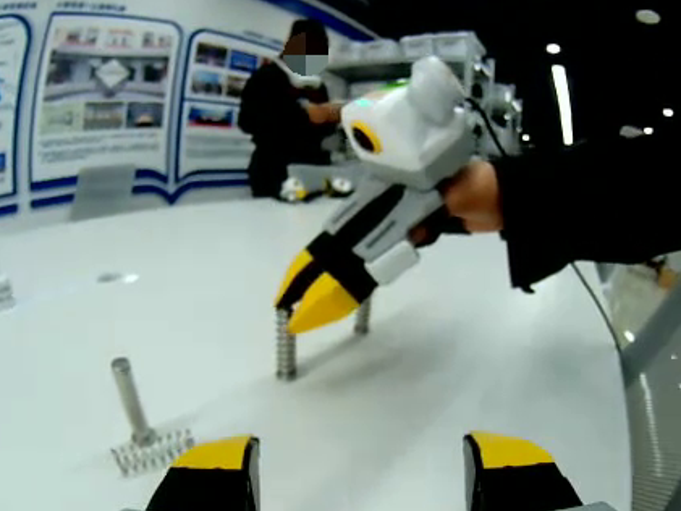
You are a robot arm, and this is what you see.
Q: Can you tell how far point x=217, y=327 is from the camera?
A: 32 cm
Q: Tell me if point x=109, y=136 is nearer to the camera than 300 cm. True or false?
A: true
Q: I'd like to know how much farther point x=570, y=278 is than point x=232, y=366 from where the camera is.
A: 33 cm
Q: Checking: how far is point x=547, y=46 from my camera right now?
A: 313 cm
